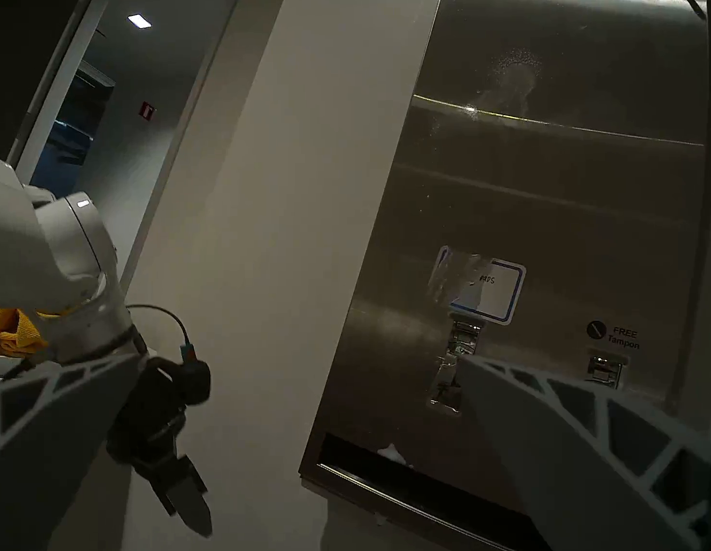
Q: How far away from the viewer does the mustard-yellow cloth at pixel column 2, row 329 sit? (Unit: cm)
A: Seen from the camera, the mustard-yellow cloth at pixel column 2, row 329 lies at a depth of 53.2 cm.
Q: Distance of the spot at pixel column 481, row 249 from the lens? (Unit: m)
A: The z-distance from the camera to the spot at pixel column 481, row 249 is 0.469 m.
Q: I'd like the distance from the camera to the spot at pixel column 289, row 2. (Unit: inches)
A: Along the camera's viewing axis, the spot at pixel column 289, row 2 is 28.6 in out.
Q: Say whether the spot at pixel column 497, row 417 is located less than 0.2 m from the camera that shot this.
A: Yes
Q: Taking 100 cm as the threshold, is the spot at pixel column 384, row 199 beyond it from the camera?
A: No
